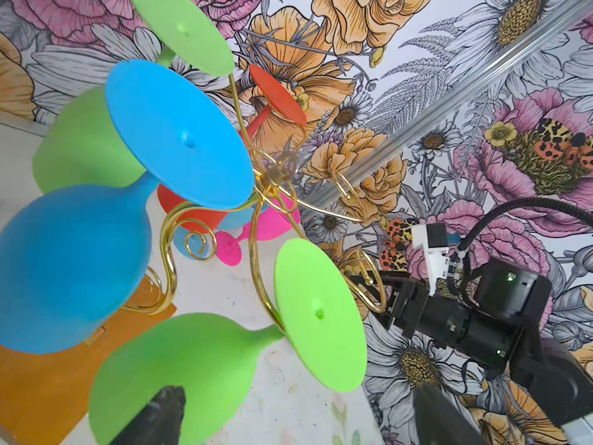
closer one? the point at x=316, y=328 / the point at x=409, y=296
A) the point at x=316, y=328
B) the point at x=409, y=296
A)
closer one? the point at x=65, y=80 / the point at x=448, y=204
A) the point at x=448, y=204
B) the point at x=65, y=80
B)
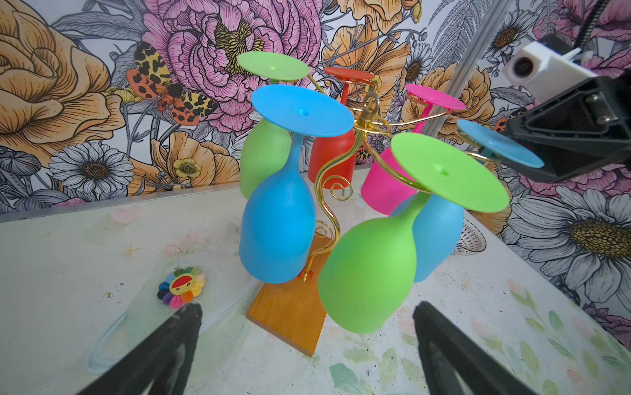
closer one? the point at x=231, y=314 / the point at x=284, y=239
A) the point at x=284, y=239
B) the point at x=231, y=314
A)
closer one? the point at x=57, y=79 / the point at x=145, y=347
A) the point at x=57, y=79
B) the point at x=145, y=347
B)
